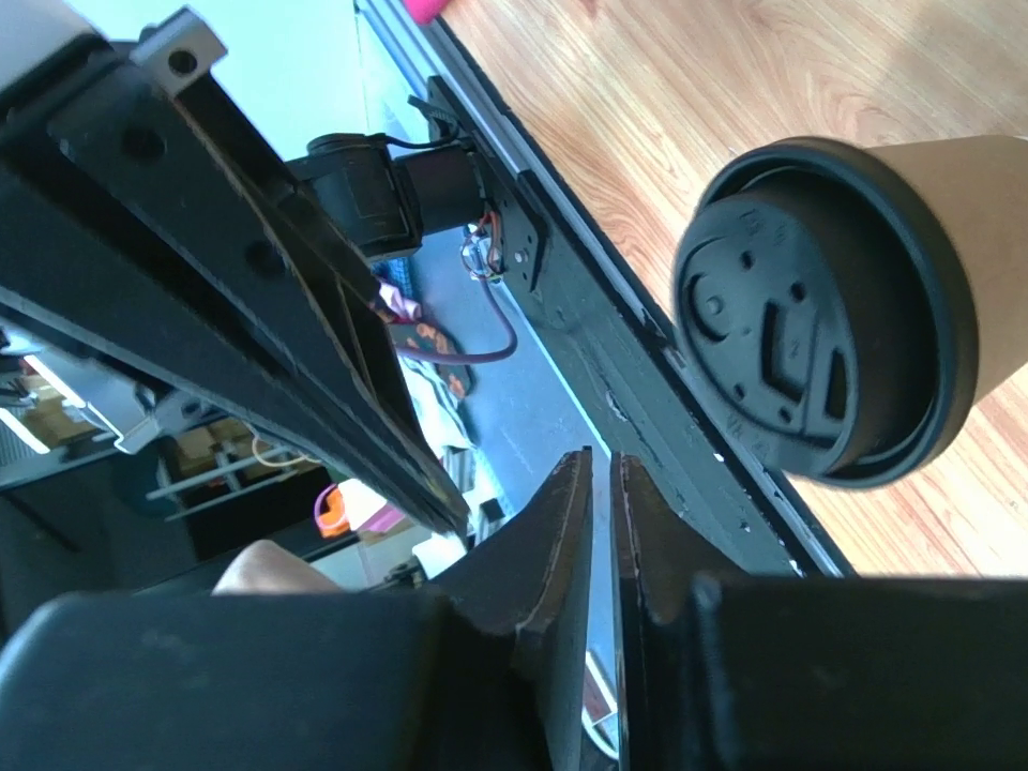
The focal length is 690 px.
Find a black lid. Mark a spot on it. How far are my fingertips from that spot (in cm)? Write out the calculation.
Where the fingertips would meet: at (598, 462), depth ≈ 14.9 cm
Black lid: at (827, 319), depth ≈ 14.7 cm
Ahead = object depth − fingertip depth = 14.7 − 14.9 = -0.2 cm
Right of the fingertips ≈ 4.9 cm
Down from the fingertips ≈ -3.1 cm
Total distance = √(ahead² + right² + down²) = √((-0.2)² + 4.9² + (-3.1)²) = 5.8 cm
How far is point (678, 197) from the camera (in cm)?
35.4
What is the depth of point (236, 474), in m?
4.922
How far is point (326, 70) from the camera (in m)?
0.758
